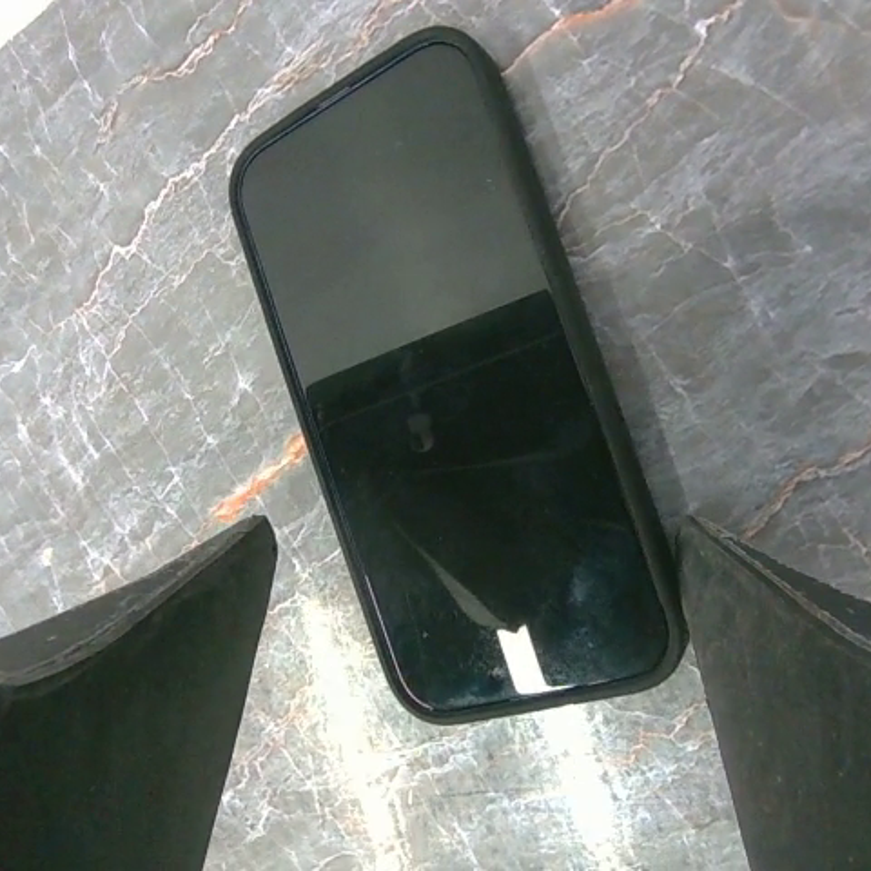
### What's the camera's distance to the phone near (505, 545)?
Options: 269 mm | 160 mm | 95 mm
160 mm

